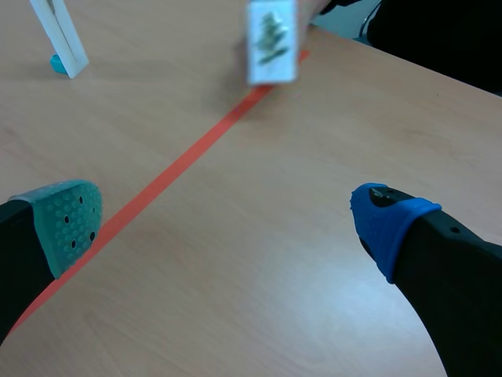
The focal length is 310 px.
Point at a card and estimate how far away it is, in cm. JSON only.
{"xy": [271, 40], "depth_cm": 36.8}
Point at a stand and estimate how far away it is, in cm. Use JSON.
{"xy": [60, 35], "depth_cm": 43.1}
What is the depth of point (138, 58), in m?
0.51
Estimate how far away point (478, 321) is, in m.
0.06
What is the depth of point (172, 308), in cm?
29.4
